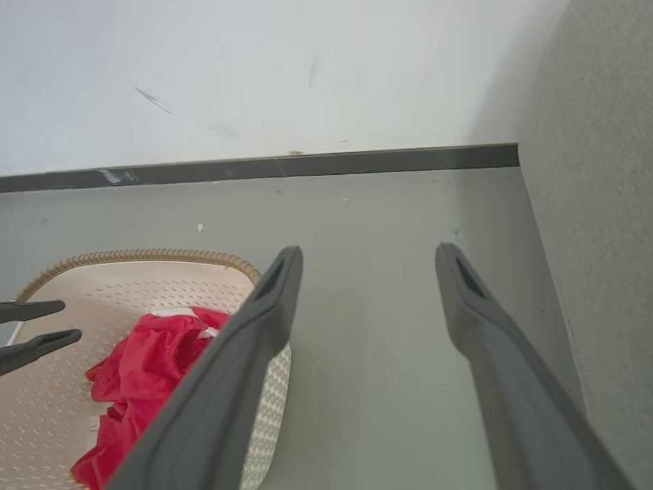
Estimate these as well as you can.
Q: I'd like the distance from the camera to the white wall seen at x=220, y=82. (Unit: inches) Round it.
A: Around 18 in.
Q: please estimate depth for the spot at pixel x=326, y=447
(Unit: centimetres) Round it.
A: Around 36 cm.
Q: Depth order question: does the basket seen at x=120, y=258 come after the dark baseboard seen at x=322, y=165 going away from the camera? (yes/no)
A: No.
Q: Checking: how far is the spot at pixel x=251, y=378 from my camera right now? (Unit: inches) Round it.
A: Around 3 in.
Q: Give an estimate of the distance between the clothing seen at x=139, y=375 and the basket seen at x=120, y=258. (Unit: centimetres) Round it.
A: Around 13 cm.
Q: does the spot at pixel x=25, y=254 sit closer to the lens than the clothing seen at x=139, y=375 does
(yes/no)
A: No.
